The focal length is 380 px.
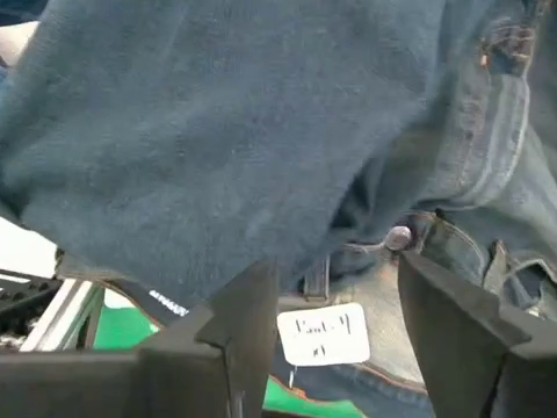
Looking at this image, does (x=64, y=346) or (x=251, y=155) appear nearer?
(x=251, y=155)

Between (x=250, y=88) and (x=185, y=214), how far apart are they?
2.47 inches

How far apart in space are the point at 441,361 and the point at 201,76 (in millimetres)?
148

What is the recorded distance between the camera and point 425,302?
0.088 metres

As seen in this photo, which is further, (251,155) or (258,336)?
(251,155)

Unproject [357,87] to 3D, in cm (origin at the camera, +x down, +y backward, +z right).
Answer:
(-5.3, -16.2, 3.5)

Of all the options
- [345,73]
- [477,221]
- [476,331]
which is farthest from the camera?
[477,221]

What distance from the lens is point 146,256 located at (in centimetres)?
17.0

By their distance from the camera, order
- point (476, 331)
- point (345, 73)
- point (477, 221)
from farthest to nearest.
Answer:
point (477, 221)
point (345, 73)
point (476, 331)

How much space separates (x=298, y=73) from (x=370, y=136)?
0.042 meters

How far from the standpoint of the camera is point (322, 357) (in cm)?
22.0

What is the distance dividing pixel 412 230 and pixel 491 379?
0.183m

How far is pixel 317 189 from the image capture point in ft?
0.539

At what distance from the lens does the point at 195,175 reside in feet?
0.562

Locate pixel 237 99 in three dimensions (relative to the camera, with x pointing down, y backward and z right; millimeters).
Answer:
(-49, -167, -18)

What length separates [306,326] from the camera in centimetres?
21.9

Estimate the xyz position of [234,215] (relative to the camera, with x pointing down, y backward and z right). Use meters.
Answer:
(0.003, -0.168, -0.019)

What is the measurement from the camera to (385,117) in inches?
6.33

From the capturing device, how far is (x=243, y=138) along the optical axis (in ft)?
0.553

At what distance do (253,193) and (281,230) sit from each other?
2.1 centimetres

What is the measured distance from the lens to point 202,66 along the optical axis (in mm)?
170

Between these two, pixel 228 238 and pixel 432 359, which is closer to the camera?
pixel 432 359

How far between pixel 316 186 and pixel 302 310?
0.088 meters
